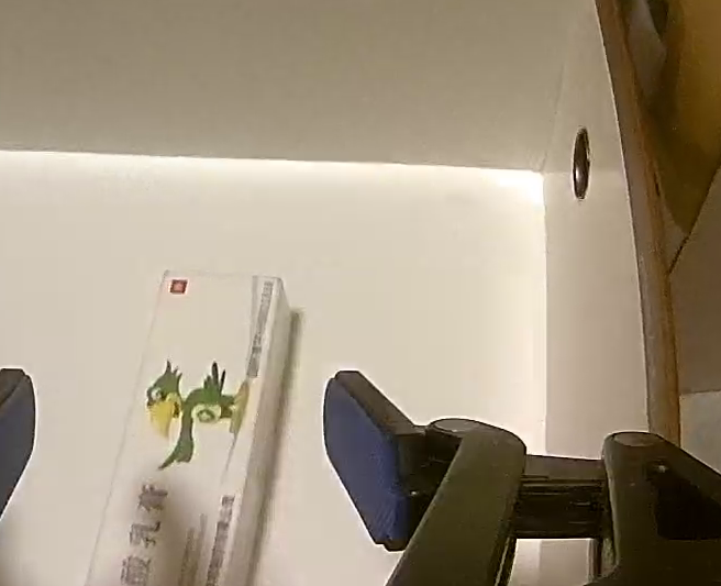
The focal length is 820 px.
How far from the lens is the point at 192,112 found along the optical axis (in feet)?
0.94

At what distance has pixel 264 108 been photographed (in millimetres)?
281

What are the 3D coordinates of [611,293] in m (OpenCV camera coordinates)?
(0.059, 0.001, 0.185)

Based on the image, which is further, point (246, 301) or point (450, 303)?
point (450, 303)

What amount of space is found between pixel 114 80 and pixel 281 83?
6.0cm

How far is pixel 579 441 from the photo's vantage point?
20.5 centimetres

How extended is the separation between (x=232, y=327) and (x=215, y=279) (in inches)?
0.72

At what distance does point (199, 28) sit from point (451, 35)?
80mm

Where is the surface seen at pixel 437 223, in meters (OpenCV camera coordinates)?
(0.028, -0.024, 0.292)

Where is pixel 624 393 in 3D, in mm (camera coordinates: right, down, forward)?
(55, 21, 164)

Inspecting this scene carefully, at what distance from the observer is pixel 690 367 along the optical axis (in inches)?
9.50

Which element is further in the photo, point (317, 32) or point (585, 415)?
point (317, 32)

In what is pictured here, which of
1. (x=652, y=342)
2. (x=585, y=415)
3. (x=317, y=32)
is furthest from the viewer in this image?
(x=317, y=32)

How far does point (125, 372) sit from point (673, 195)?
18.1 centimetres

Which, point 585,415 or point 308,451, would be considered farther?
point 308,451

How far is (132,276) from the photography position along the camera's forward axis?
286mm

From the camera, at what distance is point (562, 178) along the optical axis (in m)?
0.26

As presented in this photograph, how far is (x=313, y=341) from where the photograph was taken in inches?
10.64

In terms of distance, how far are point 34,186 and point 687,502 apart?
11.20 inches

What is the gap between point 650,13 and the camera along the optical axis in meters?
0.18

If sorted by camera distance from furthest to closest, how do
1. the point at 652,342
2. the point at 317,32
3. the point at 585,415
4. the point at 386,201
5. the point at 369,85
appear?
the point at 386,201, the point at 369,85, the point at 317,32, the point at 585,415, the point at 652,342

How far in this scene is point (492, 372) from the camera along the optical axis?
263 millimetres

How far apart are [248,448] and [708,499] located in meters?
0.16
